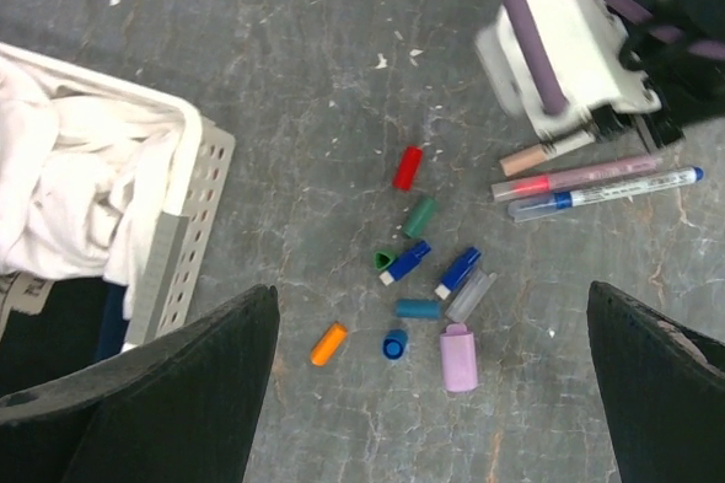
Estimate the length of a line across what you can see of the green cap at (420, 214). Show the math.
Physical span: about 3.3 cm
Opposite edges: (407, 238), (430, 197)
Span in the image = sqrt((430 - 407)^2 + (238 - 197)^2) = 47 px
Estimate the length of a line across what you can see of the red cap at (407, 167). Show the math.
Physical span: about 3.3 cm
Opposite edges: (400, 190), (415, 146)
Span in the image = sqrt((415 - 400)^2 + (190 - 146)^2) = 46 px
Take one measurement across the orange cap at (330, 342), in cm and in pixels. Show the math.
Physical span: about 3.4 cm
Opposite edges: (313, 364), (343, 326)
Span in the image = sqrt((343 - 313)^2 + (364 - 326)^2) = 48 px
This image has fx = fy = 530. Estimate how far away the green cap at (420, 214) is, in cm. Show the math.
Depth = focal length * physical span / span in the image = 530 * 3.3 / 47 = 37.2 cm
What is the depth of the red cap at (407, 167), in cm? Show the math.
Depth = focal length * physical span / span in the image = 530 * 3.3 / 46 = 38.0 cm
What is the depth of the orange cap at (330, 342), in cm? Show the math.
Depth = focal length * physical span / span in the image = 530 * 3.4 / 48 = 37.5 cm
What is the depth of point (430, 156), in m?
0.379
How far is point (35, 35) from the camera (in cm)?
38.8
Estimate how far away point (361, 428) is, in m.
0.384
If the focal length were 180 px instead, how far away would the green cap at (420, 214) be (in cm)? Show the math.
Depth = focal length * physical span / span in the image = 180 * 3.3 / 47 = 12.6 cm
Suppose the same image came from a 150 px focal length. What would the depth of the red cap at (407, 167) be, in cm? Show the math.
Depth = focal length * physical span / span in the image = 150 * 3.3 / 46 = 10.8 cm
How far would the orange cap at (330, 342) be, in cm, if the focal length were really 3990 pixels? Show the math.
Depth = focal length * physical span / span in the image = 3990 * 3.4 / 48 = 282.6 cm
